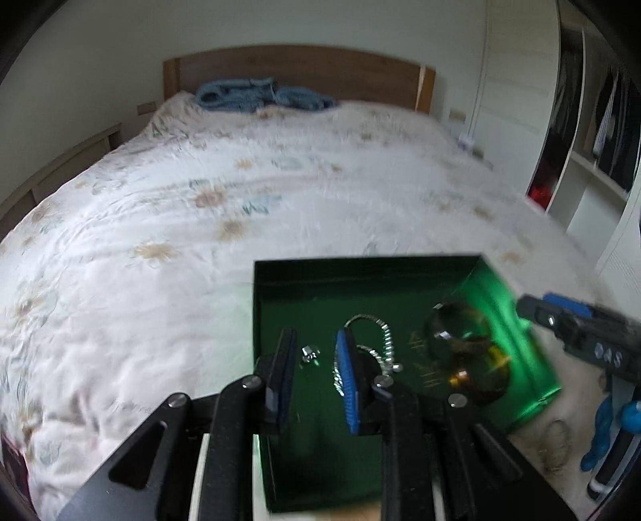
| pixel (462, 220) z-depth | 16in |
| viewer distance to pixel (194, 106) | 38in |
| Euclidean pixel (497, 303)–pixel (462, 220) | 9in |
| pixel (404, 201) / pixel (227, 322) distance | 15in |
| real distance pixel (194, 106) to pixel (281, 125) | 21in |
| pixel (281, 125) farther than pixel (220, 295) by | 27in |
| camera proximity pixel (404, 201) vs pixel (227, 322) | Pixel (227, 322) |
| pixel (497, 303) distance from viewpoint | 10in |
